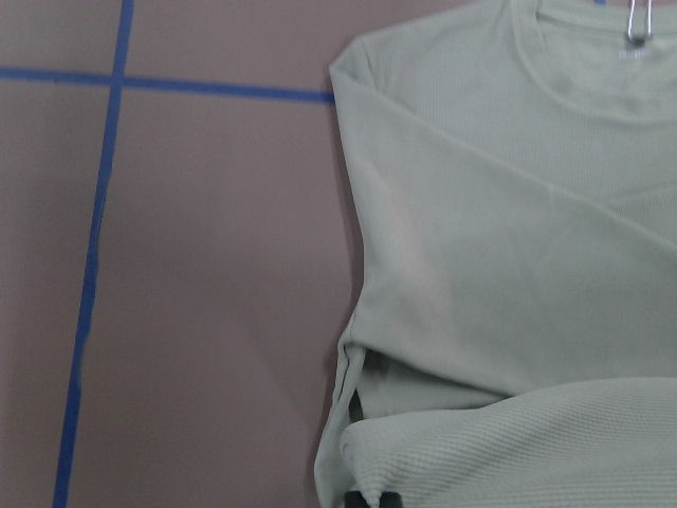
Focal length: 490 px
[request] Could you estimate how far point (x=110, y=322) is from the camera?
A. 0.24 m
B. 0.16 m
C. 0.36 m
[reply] C. 0.36 m
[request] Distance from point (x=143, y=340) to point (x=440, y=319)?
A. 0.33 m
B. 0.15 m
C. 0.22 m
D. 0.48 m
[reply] C. 0.22 m
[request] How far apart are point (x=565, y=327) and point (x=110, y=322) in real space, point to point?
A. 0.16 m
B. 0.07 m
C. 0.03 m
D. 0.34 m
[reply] D. 0.34 m
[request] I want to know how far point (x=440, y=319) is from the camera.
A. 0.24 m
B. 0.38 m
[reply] B. 0.38 m
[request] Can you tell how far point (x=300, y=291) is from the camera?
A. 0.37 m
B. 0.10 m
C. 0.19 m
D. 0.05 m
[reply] A. 0.37 m
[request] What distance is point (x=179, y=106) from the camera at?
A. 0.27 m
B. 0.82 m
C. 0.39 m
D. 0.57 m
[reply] C. 0.39 m
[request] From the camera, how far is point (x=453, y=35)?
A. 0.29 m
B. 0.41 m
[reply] B. 0.41 m
